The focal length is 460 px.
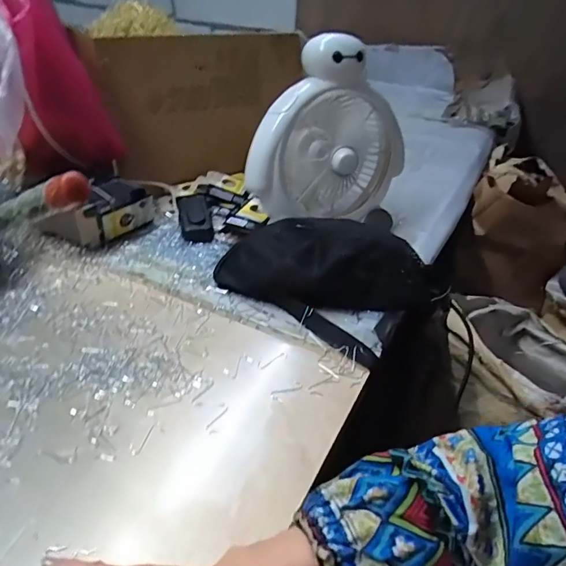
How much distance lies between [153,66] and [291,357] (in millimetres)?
490

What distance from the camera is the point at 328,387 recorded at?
1.564ft

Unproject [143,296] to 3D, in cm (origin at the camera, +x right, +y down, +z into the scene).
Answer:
(-17.8, 1.7, 58.5)

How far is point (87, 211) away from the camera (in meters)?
0.624

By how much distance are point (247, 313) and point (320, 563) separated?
0.306 meters

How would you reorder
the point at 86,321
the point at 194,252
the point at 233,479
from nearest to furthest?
the point at 233,479 < the point at 86,321 < the point at 194,252

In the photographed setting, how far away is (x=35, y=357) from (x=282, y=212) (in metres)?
0.375

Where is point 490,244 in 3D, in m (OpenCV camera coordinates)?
(0.405, -0.076, 0.894)

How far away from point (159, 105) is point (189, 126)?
0.060m

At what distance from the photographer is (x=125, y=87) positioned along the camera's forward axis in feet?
2.301

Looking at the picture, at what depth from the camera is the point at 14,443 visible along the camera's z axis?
40.3 cm

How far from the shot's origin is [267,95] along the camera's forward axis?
3.053ft

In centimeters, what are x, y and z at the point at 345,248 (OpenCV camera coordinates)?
(7.2, -4.0, 52.8)

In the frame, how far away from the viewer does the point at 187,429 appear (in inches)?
16.84

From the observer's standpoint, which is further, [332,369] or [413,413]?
[413,413]

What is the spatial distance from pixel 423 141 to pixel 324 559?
1.065 meters

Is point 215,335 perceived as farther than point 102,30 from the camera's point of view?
No

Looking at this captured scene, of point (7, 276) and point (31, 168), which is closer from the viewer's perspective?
point (7, 276)

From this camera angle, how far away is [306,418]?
0.442m

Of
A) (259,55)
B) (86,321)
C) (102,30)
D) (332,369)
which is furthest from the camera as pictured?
(102,30)

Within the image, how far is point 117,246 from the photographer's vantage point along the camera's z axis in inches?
26.57

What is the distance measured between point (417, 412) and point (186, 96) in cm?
63.4

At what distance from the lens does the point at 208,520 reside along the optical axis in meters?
0.361
